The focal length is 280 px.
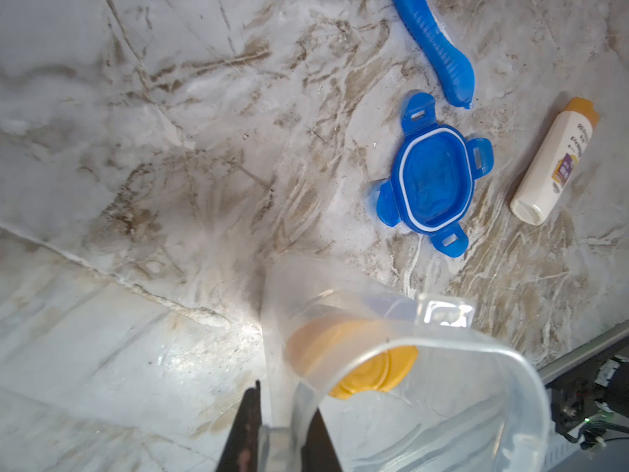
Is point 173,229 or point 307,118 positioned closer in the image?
point 173,229

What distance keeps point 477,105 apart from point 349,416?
11.22 inches

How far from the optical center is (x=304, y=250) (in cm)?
21.5

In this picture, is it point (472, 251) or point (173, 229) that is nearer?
point (173, 229)

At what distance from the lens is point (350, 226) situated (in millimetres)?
231

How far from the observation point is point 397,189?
23.9cm

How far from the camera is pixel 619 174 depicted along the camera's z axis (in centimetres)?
39.5

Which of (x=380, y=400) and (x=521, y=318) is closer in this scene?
(x=380, y=400)

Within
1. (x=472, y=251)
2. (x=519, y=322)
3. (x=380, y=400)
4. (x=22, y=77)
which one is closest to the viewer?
(x=22, y=77)

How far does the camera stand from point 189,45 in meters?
0.17

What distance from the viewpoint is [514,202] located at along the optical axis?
0.30m

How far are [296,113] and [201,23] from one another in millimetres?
77

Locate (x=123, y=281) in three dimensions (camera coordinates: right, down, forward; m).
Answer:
(-0.119, 0.026, 0.162)

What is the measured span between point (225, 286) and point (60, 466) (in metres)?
0.14

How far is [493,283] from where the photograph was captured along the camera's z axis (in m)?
0.32

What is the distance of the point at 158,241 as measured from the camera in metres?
0.17

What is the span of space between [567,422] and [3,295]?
582 mm

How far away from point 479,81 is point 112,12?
0.946ft

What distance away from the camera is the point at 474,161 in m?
0.27

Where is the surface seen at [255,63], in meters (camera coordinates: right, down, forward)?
(-0.040, -0.106, 0.186)

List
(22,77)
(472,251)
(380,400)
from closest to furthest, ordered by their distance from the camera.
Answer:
1. (22,77)
2. (380,400)
3. (472,251)

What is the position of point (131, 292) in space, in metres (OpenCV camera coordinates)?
(-0.115, 0.033, 0.165)

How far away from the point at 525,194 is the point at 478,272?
0.266ft
